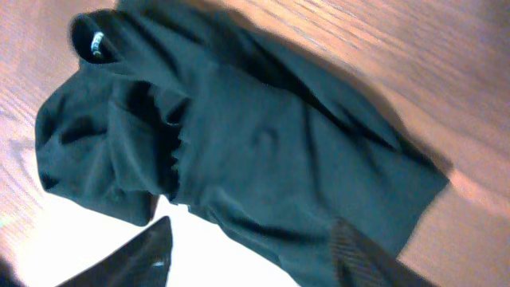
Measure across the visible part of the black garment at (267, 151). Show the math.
True span: about 33.9 cm
Opposite edges: (69, 80), (424, 208)
Span in the image = sqrt((424 - 69)^2 + (208 - 80)^2) = 377 px
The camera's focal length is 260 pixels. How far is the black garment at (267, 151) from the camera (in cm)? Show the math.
Distance = focal length * true span / span in the image = 260 * 33.9 / 377 = 23.4 cm
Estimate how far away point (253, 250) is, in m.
0.253
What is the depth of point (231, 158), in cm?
22.6
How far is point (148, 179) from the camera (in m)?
0.220
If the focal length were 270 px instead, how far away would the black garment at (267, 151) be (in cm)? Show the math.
Distance = focal length * true span / span in the image = 270 * 33.9 / 377 = 24.3 cm
